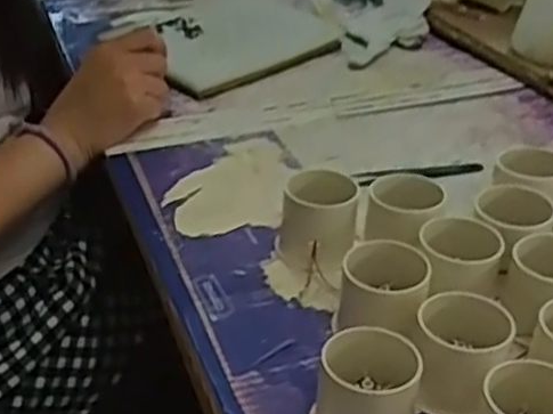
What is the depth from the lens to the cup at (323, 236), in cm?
55.8
